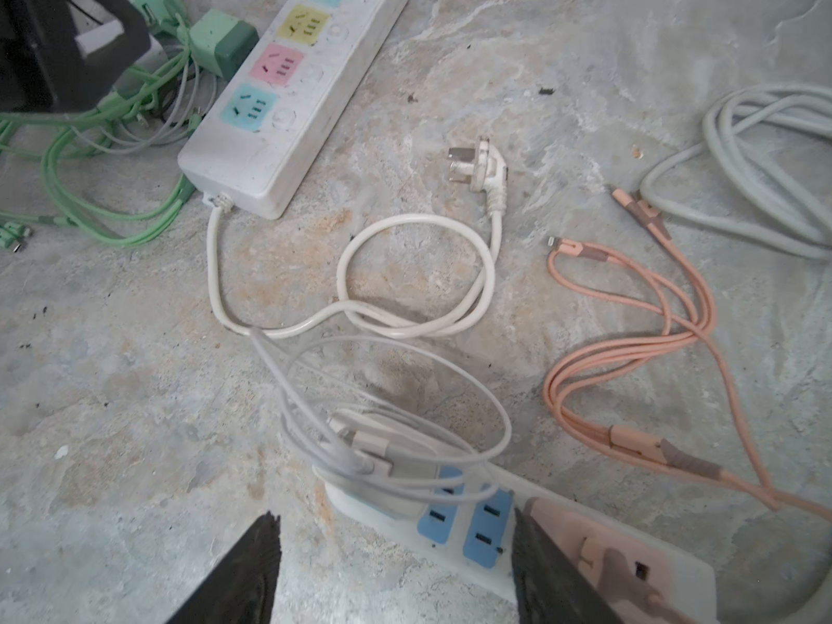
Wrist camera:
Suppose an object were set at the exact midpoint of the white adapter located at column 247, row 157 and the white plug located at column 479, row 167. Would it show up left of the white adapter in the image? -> no
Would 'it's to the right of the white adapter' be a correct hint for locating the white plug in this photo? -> yes
